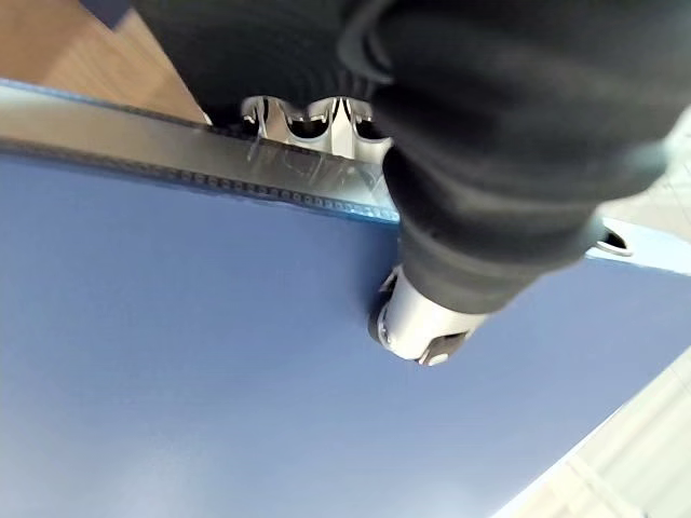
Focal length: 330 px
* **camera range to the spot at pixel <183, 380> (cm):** 10.7
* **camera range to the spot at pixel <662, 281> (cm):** 13.4
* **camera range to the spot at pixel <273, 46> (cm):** 5.5
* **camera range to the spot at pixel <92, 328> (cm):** 9.0
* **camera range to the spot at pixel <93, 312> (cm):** 8.7
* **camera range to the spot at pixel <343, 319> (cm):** 10.7
